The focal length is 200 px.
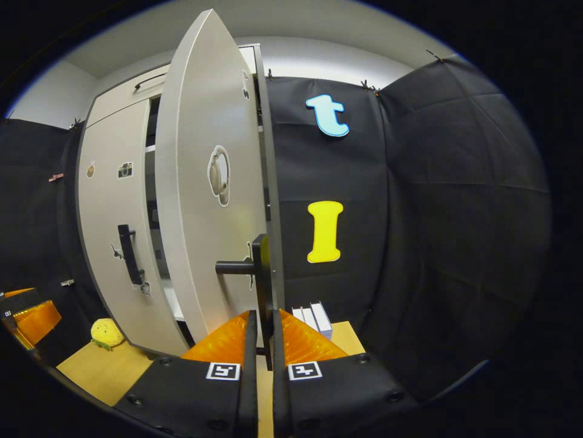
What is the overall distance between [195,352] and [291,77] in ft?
2.03

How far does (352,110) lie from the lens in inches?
16.85

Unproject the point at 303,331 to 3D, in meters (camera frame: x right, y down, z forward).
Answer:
(0.009, 0.073, 0.095)

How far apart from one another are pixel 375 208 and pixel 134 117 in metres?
0.51

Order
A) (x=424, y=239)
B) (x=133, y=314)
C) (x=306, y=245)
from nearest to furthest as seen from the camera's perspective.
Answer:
(x=133, y=314)
(x=424, y=239)
(x=306, y=245)

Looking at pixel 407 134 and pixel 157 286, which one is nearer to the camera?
pixel 157 286

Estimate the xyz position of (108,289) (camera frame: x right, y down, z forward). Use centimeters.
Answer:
(-24.0, 10.8, 15.6)

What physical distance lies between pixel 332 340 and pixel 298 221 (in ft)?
0.98

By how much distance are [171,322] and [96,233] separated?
0.16m

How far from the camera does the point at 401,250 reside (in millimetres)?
410

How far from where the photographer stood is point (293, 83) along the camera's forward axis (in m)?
0.40

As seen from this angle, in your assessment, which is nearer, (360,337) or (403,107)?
(403,107)

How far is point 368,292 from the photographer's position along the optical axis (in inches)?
19.06

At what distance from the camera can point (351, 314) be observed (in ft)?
1.61

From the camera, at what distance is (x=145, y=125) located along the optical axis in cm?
14.3

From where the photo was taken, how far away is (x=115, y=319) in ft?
0.52

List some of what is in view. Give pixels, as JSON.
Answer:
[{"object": "yellow toy", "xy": [105, 333]}]

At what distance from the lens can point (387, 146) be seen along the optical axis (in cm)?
43.5
